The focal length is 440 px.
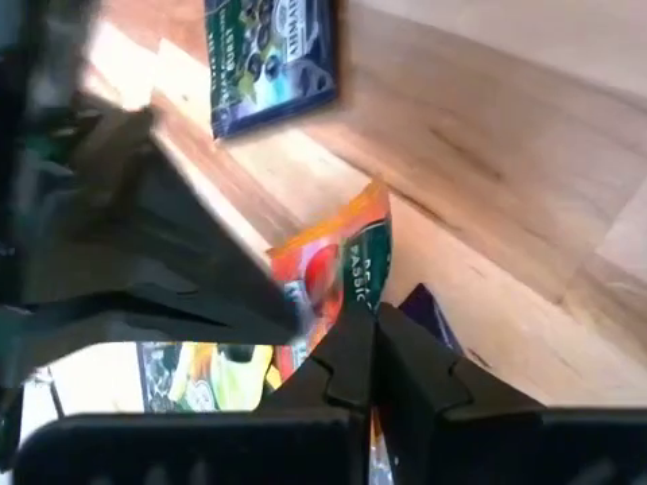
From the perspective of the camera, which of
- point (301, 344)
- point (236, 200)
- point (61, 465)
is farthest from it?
point (236, 200)

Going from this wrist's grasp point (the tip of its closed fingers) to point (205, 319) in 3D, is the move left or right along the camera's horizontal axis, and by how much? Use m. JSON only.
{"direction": "left", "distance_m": 0.050}

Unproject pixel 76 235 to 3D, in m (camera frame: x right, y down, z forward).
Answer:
(-0.065, -0.002, 0.117)

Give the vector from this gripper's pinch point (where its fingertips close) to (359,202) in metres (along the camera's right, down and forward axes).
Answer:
(-0.003, -0.031, 0.019)

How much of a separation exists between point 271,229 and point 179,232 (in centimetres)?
3.6

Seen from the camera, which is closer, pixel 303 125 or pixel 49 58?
pixel 49 58

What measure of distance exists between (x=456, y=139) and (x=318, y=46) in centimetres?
5.9

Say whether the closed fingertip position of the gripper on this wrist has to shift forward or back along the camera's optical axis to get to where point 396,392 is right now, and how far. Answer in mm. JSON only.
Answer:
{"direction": "back", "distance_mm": 32}

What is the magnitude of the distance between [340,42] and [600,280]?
100 millimetres

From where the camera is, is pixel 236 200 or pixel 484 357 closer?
pixel 484 357

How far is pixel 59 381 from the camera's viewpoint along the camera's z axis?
40.8 cm

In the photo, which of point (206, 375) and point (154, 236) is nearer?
point (154, 236)

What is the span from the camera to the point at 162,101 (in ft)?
0.752

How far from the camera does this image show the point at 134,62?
0.255 meters

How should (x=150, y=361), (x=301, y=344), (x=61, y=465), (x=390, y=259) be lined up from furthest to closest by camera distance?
(x=150, y=361), (x=301, y=344), (x=390, y=259), (x=61, y=465)

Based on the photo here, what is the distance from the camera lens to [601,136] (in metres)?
0.085

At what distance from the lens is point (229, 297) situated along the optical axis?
0.139 meters

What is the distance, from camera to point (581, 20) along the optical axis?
0.087 m

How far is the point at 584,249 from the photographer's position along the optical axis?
88 millimetres

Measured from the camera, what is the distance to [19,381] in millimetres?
127

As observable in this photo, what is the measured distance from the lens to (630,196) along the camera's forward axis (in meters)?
0.082

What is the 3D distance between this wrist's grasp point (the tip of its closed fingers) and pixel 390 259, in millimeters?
20

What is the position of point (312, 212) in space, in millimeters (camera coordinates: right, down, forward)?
(-4, -10, 148)

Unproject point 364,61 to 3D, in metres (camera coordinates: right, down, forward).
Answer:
(0.012, -0.054, 0.129)

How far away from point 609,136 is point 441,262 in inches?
1.83
